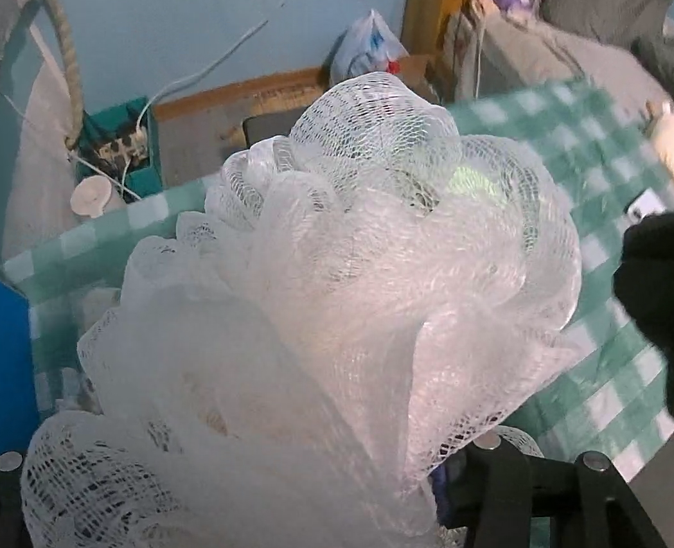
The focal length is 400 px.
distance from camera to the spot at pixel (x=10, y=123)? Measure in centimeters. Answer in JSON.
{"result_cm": 63.0}
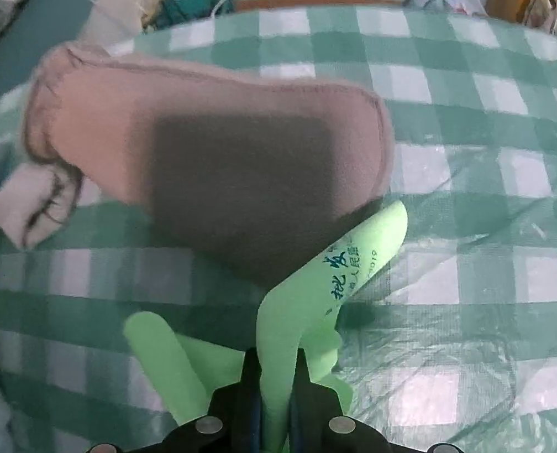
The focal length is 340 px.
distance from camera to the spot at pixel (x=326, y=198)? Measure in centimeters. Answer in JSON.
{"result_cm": 14.9}
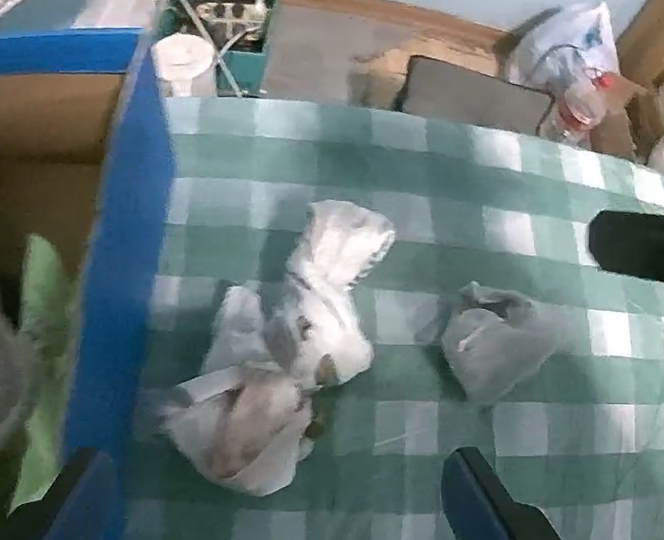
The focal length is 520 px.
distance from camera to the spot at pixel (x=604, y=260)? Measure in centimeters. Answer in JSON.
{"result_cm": 14.0}
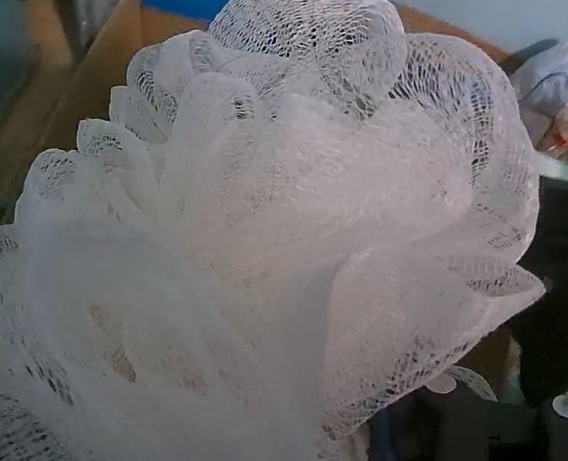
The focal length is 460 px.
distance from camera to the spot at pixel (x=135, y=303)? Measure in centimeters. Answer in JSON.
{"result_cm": 7.5}
